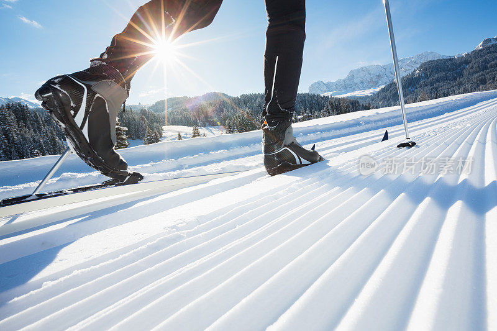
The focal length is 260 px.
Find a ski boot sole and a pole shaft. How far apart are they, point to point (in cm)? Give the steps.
Ski boot sole: at (76, 133), depth ≈ 58.0 cm
Pole shaft: at (52, 171), depth ≈ 59.9 cm
Offset in the image plane ≈ 10.7 cm
Depth offset = 59.9 − 58.0 = 1.9 cm
Straight-line distance = √(offset in the image plane² + depth offset²) = √(10.7² + 1.9²) = 10.9 cm
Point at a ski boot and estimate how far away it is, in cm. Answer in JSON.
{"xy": [91, 115], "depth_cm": 58.2}
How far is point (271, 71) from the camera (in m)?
0.592
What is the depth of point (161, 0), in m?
0.586
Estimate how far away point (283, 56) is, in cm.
58.9
